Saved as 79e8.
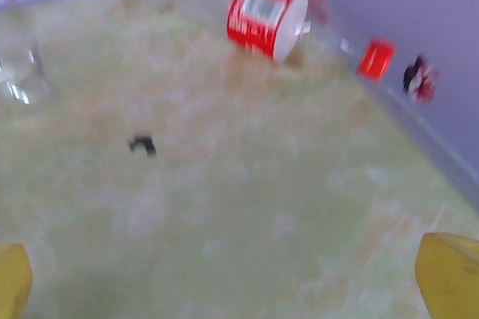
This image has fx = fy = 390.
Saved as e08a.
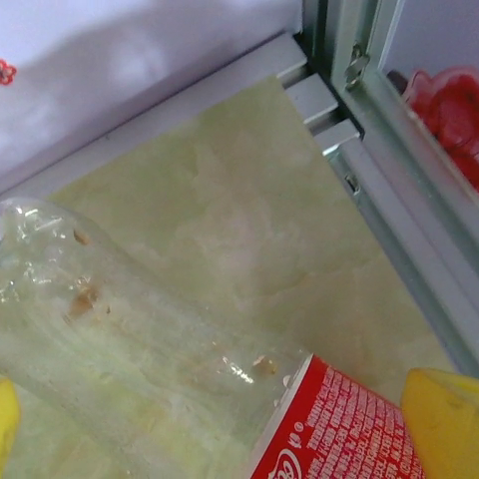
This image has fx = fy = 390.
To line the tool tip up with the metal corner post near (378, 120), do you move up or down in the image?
Up
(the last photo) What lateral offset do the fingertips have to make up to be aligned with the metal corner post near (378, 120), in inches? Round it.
Right 3 inches
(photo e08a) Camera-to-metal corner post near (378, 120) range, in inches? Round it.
8 inches
